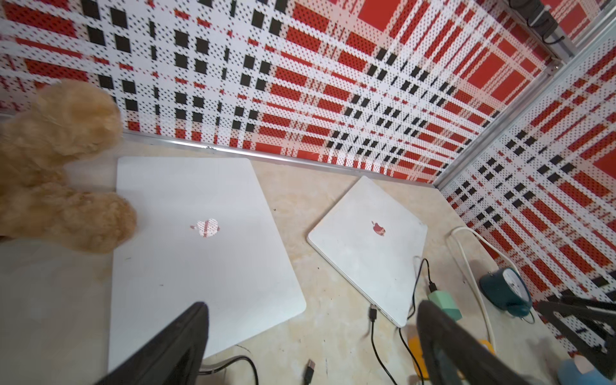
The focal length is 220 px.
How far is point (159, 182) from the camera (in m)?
0.34
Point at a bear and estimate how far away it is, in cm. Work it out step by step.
Pixel: (56, 139)
Edge pixels: (68, 79), (68, 247)
Apparent span = 247 - 79 = 168 px
Actual span ≈ 15.4 cm
Distance = focal length · actual span / apparent span = 220 · 15.4 / 168 = 20.2 cm
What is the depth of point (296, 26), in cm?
38.1
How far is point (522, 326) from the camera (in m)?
0.48
